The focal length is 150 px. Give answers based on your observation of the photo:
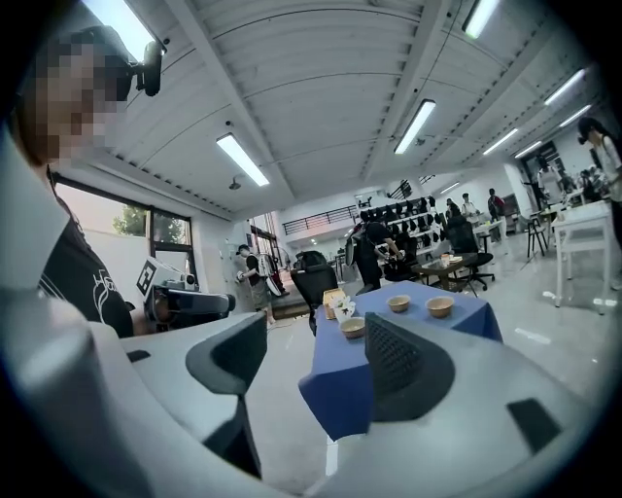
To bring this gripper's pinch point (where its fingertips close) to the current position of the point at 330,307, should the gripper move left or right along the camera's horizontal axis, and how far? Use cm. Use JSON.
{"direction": "right", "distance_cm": 9.0}

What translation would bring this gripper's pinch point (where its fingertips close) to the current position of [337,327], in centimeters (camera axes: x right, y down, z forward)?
(12.1, 35.3, 53.8)

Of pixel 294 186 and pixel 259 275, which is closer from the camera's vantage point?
pixel 259 275

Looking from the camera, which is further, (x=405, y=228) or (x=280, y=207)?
(x=280, y=207)

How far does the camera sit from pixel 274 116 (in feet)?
4.880

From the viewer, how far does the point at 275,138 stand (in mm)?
1881

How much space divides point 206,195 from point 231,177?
0.797 metres

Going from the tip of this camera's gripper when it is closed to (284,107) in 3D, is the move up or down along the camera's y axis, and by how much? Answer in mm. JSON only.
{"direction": "up", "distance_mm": 1706}

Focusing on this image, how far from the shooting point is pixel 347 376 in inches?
13.53

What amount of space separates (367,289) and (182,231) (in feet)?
11.621

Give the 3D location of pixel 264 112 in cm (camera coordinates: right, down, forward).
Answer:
(-60.1, -159.5, 138.7)

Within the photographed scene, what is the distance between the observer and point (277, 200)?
3764mm

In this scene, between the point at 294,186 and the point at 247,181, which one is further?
the point at 294,186

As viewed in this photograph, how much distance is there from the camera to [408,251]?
241.2 centimetres

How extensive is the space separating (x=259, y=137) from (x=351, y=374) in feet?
7.521

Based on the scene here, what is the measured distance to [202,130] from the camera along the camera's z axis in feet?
4.180

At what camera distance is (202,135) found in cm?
133.9

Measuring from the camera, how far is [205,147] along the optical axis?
5.044 ft

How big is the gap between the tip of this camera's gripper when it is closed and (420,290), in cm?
94.3

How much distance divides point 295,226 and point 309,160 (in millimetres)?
2644

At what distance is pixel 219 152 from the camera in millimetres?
1728

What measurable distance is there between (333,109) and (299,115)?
18.40 inches

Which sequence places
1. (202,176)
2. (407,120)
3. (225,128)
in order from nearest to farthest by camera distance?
1. (225,128)
2. (407,120)
3. (202,176)

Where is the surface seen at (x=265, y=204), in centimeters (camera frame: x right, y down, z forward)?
(-130.6, -103.8, 379.5)

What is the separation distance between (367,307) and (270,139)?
94.48 inches

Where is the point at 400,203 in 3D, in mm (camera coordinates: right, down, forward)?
(1974, -894, 2996)

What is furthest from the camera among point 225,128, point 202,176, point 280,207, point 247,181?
point 280,207
